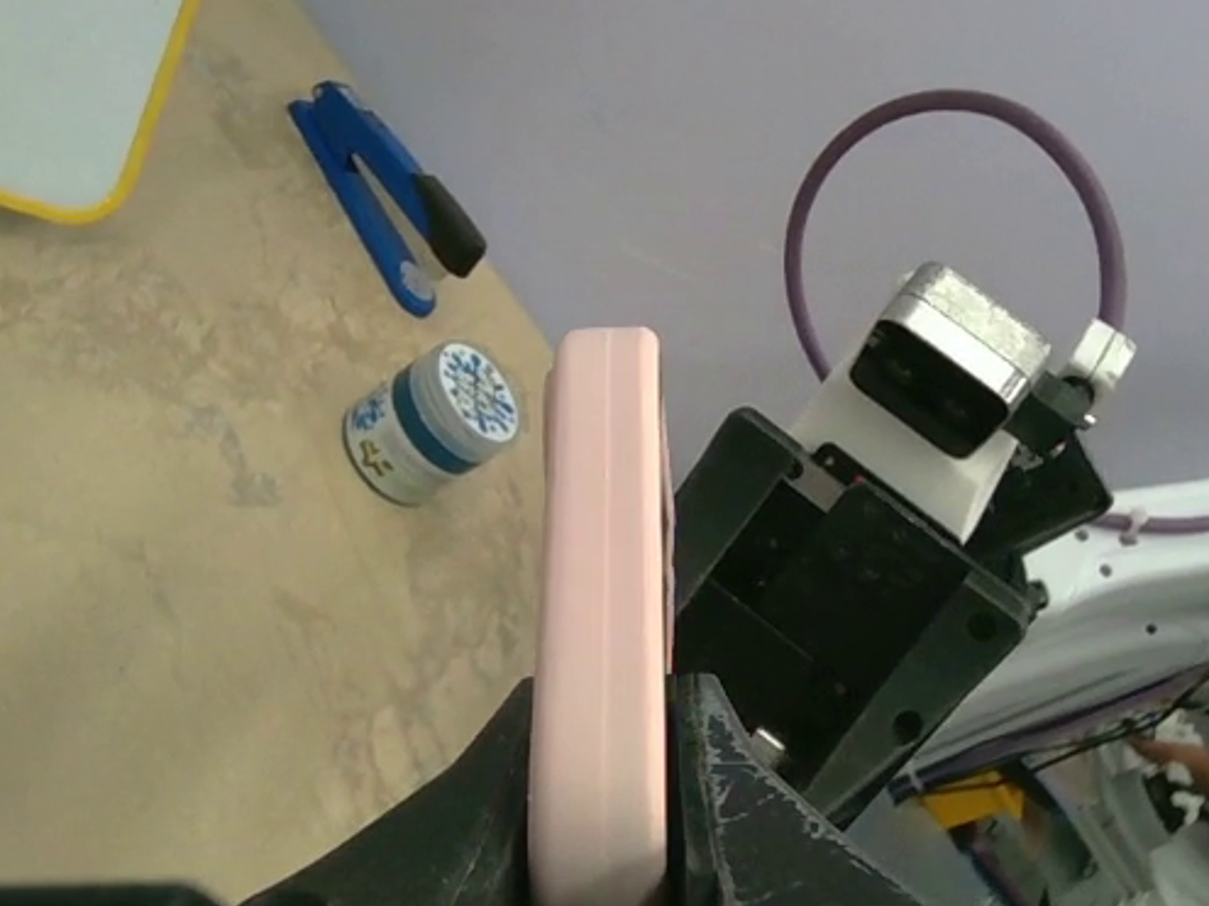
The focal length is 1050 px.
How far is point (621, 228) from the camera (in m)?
0.79
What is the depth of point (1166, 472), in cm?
78.9
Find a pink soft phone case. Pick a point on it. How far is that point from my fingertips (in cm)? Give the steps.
Where the fingertips would meet: at (627, 696), depth ≈ 14.8 cm
Pink soft phone case: at (599, 721), depth ≈ 9.3 cm
Ahead = object depth − fingertip depth = 9.3 − 14.8 = -5.5 cm
Right of the fingertips ≈ 0.0 cm
Down from the fingertips ≈ -0.7 cm
Straight-line distance = √(ahead² + right² + down²) = √((-5.5)² + 0.0² + (-0.7)²) = 5.5 cm
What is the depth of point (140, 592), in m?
0.41
